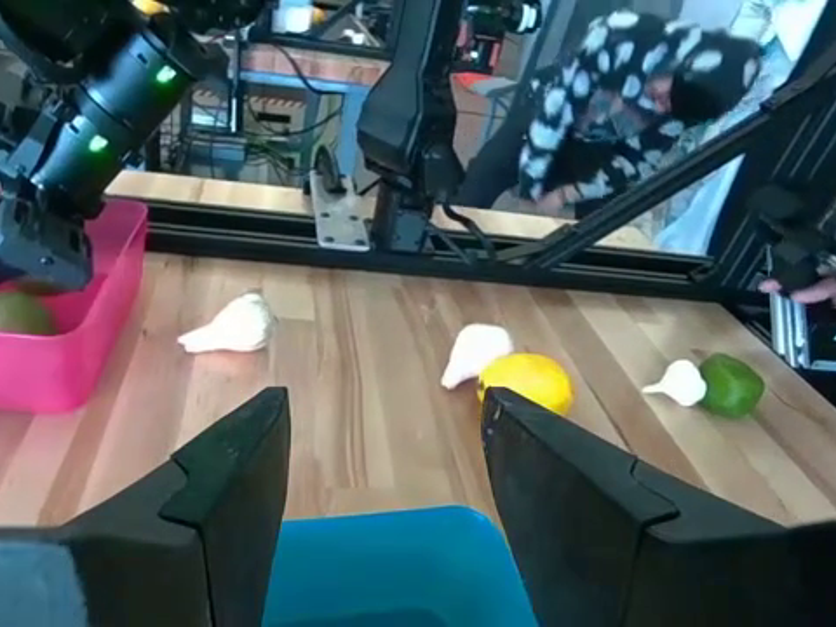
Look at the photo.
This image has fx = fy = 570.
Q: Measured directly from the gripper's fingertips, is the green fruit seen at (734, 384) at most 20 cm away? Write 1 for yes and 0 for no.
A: 0
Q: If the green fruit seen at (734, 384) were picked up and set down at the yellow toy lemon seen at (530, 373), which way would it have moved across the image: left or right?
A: left
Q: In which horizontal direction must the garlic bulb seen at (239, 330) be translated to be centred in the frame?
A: right
